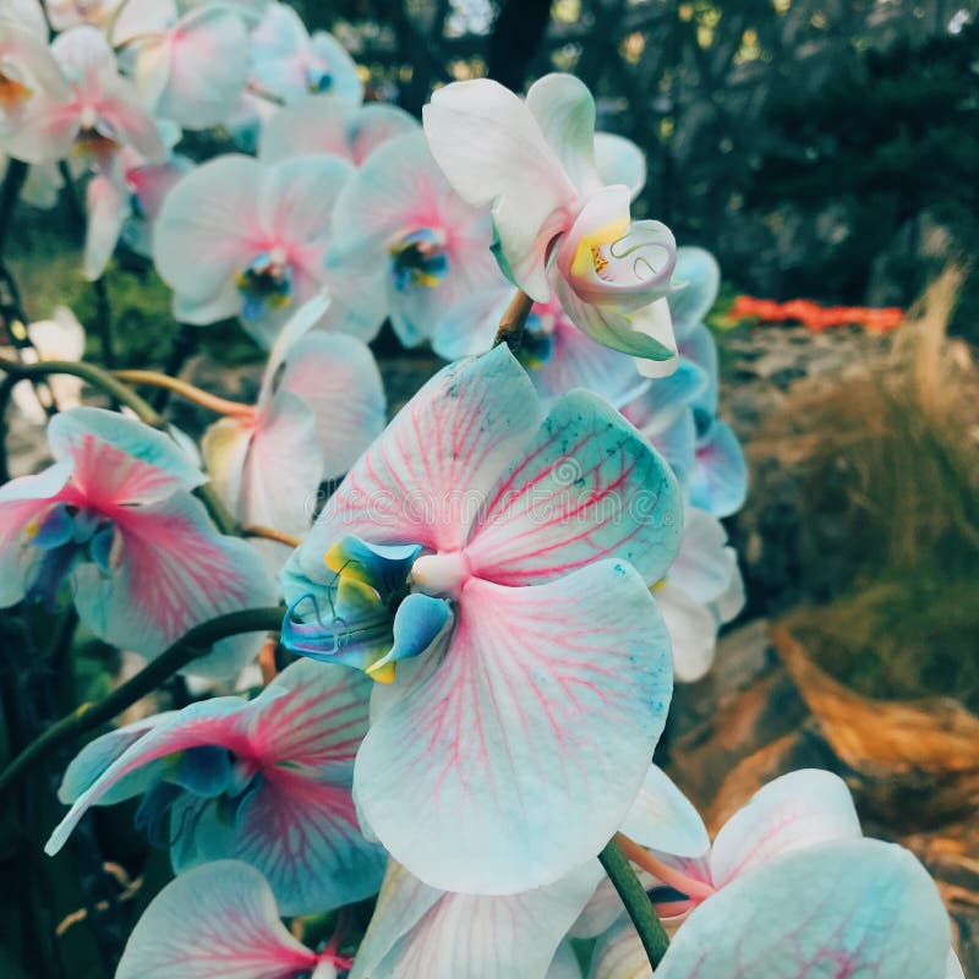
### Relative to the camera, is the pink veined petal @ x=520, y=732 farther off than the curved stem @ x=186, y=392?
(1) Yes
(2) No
2

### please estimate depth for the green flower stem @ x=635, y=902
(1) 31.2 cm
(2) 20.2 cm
2

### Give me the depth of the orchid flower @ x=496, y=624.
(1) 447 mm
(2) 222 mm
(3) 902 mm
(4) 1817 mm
2

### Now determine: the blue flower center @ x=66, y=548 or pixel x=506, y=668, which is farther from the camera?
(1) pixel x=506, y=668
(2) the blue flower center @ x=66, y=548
2

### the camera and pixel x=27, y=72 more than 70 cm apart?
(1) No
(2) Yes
1

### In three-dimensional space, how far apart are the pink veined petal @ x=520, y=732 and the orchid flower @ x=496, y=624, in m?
0.019 m.

